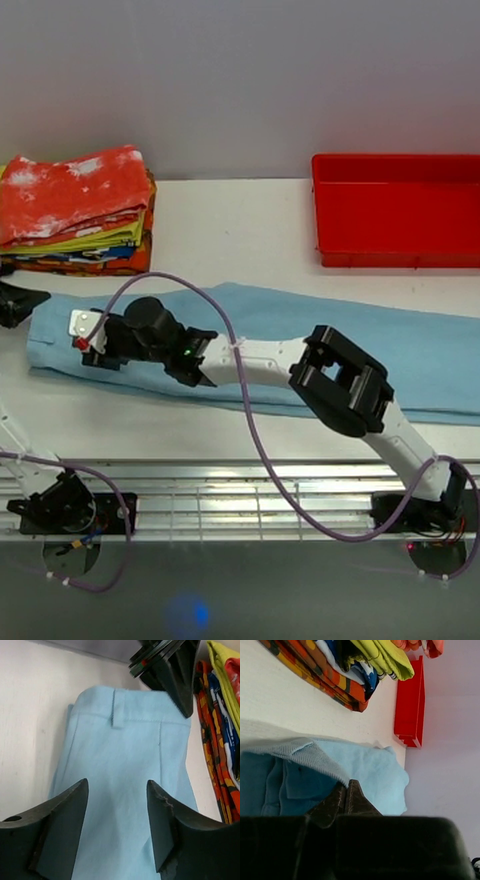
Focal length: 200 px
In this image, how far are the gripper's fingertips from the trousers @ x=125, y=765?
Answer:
roughly 7.6 cm
